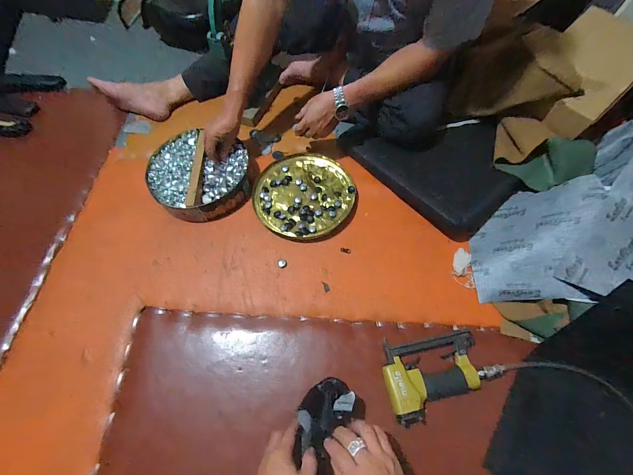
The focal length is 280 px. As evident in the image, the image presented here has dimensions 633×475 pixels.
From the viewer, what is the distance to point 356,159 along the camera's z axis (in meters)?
0.77

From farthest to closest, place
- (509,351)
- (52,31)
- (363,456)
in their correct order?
(52,31)
(509,351)
(363,456)

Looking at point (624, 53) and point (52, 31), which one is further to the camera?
point (52, 31)

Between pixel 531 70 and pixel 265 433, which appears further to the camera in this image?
pixel 531 70

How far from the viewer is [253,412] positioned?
51.8cm

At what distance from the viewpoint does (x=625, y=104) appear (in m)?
0.70

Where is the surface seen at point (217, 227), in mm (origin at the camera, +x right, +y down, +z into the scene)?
(-247, -24, 685)

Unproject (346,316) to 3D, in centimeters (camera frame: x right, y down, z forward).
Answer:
(6.5, 17.2, 60.4)

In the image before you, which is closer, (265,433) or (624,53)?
(265,433)

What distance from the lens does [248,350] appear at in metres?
0.57

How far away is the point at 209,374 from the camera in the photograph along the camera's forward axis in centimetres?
55.6

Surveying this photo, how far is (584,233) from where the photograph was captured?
53.7 centimetres

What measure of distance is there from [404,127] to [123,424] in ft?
2.88

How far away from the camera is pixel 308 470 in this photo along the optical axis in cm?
40.8

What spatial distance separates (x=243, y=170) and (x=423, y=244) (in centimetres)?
48.5

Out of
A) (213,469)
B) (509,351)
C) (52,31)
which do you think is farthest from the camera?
(52,31)

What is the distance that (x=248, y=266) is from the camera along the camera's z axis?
649mm

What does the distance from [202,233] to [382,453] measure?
56.7 centimetres

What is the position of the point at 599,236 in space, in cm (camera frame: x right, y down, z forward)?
(54.1, -0.2, 52.9)

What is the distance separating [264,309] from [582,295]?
0.62 metres

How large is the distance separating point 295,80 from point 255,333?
78.0cm

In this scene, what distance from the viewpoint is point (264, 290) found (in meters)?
0.62

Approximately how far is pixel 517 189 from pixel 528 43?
31.5 cm
